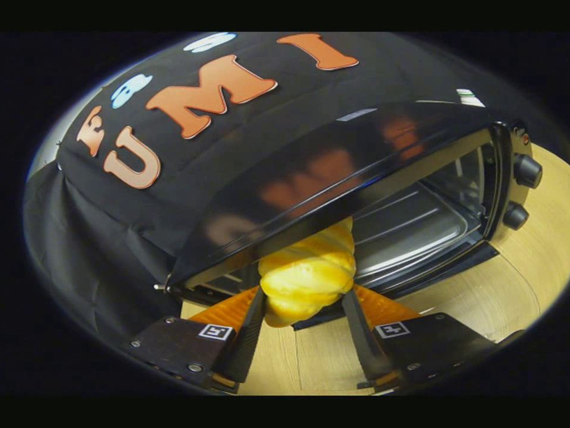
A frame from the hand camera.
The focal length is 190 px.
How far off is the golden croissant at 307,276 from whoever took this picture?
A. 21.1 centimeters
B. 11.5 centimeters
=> B
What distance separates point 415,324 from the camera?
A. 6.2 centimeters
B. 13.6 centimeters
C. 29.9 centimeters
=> A
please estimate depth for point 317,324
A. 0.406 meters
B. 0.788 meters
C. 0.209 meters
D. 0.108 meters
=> C
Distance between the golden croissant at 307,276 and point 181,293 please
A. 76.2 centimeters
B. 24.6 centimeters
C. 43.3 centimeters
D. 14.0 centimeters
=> D
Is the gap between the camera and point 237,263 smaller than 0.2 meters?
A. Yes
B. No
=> A
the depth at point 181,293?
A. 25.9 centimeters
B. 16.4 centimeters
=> B
